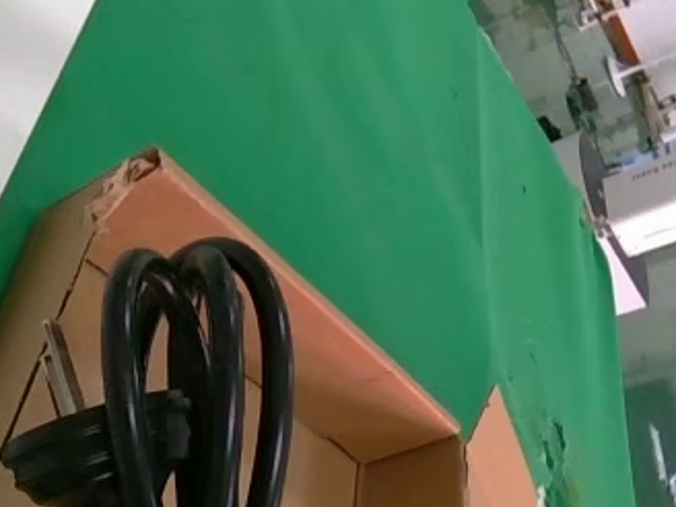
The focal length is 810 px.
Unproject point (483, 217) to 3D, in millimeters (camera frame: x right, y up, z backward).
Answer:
(105, 25, -582)

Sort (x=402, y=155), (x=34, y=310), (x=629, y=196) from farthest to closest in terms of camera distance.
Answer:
(x=629, y=196), (x=402, y=155), (x=34, y=310)

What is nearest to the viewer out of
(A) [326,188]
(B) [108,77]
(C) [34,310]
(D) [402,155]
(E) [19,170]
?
(C) [34,310]

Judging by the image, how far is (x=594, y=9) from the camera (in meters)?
4.510

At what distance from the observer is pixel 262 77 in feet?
1.295

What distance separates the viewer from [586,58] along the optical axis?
467.1 centimetres

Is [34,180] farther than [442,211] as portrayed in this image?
No

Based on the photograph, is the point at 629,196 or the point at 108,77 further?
the point at 629,196

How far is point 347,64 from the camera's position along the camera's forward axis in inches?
18.94

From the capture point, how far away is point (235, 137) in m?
0.359

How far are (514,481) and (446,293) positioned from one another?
12.9 cm

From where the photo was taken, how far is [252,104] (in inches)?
14.94

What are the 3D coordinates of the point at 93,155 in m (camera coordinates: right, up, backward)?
(-0.082, 0.033, -0.281)

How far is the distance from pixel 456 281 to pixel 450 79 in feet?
0.636

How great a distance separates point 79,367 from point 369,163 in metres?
0.255

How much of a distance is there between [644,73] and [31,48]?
499.6 centimetres

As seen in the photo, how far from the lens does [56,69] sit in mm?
279

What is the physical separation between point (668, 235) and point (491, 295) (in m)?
2.791

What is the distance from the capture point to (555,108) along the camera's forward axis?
4140 millimetres

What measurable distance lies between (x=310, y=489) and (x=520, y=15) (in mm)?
4185

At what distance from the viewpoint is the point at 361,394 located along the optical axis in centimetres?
30.9

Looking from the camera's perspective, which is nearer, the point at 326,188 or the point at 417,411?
the point at 417,411

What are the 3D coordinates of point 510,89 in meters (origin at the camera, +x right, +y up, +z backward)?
(0.160, 0.151, -0.754)
